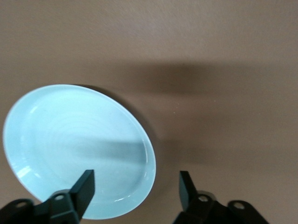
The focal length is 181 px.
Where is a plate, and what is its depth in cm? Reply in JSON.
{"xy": [70, 144], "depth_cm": 22.5}
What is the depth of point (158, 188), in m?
0.235
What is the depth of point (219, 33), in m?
0.165
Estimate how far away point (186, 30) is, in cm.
16.8
